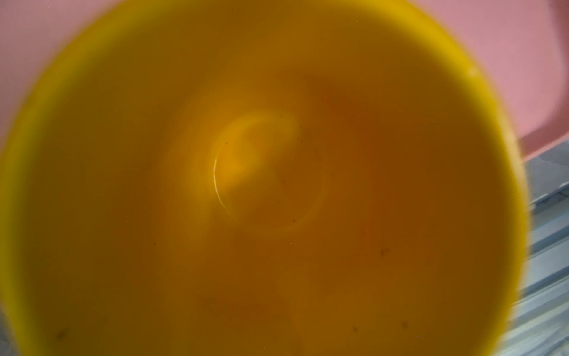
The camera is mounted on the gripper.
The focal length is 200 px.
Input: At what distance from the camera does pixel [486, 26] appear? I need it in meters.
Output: 0.119 meters
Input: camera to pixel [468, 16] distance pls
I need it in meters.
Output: 0.118 meters
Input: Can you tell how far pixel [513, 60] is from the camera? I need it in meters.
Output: 0.122 meters
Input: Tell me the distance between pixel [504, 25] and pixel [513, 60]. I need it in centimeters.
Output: 2.0 centimeters
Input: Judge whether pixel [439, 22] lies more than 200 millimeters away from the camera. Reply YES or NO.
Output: NO
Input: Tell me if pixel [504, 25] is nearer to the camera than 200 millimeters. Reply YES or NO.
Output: YES
